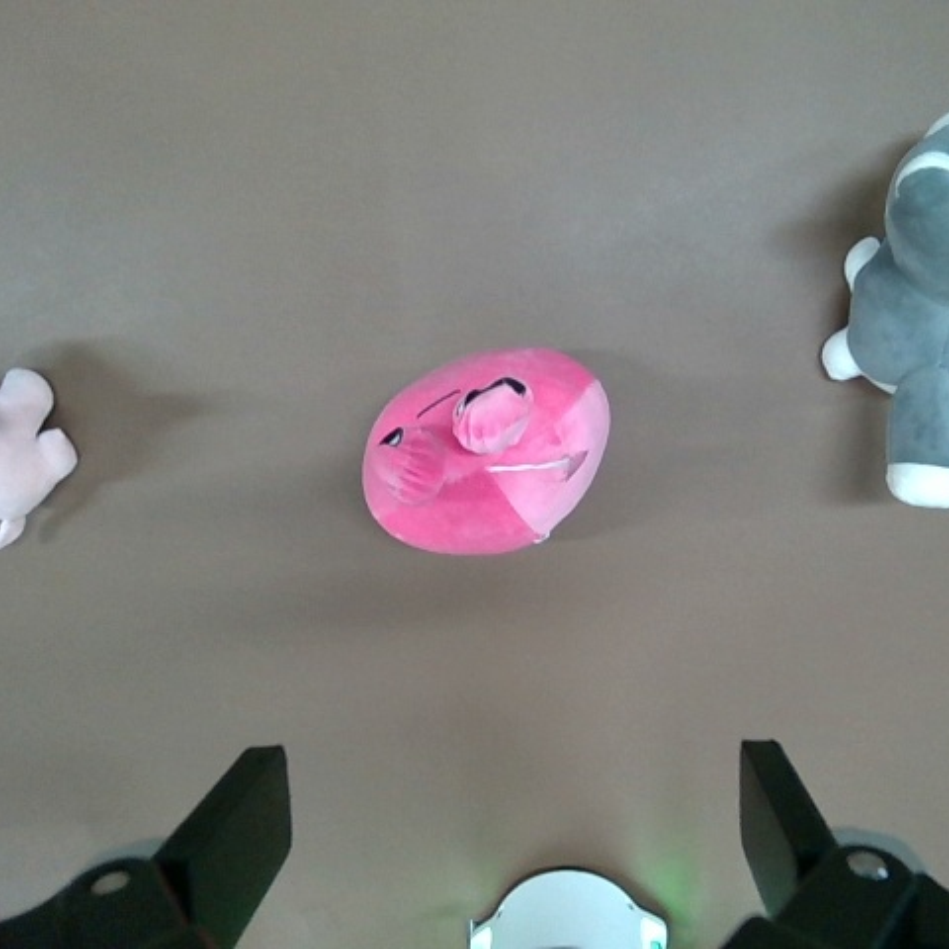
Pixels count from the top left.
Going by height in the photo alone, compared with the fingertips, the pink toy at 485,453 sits higher.
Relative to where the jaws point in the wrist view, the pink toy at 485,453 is 3.9 centimeters up.
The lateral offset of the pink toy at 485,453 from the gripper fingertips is 3.5 centimeters to the left.
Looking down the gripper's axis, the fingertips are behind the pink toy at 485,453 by 30.5 centimeters.
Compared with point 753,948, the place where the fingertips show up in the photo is higher.
